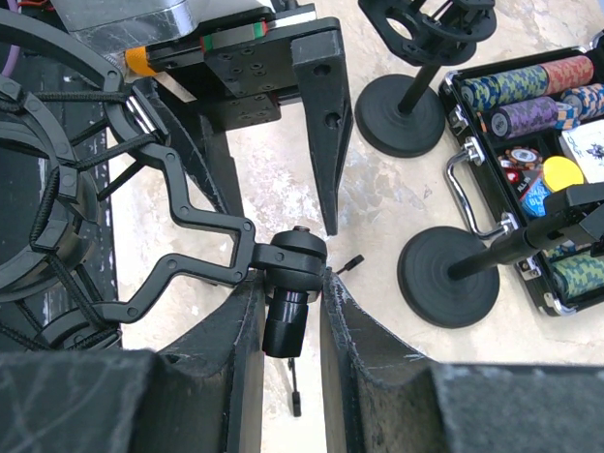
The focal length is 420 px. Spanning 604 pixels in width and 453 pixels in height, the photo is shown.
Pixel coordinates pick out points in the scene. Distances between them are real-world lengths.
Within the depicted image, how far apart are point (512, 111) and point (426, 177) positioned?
0.123 metres

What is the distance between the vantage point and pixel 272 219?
45.5 centimetres

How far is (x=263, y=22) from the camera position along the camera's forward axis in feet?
0.605

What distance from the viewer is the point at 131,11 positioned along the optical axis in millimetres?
132

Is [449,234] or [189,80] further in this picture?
[449,234]

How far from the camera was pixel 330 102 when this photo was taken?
0.204 meters

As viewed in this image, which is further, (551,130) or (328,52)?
(551,130)

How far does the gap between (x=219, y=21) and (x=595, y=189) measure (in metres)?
0.226

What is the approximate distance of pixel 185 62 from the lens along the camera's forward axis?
200 mm

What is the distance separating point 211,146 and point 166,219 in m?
0.227

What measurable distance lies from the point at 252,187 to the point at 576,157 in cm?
38.5

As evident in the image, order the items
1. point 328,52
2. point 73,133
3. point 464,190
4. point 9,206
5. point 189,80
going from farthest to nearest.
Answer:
point 464,190 → point 73,133 → point 9,206 → point 189,80 → point 328,52

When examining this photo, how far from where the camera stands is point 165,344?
1.314 ft

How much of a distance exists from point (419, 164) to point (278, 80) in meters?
0.320

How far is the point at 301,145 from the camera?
0.488 meters

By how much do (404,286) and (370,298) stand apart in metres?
0.038

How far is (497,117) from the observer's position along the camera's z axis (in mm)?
499

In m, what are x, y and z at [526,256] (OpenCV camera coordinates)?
(0.175, 0.024, 0.328)

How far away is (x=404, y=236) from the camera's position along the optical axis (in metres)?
0.468

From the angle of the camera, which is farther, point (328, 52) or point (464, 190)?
point (464, 190)

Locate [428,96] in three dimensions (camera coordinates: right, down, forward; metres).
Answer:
(0.153, -0.158, 0.513)

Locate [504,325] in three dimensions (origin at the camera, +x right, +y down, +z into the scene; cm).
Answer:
(21.7, 10.6, 45.0)

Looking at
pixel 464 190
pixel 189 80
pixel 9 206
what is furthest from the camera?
pixel 464 190
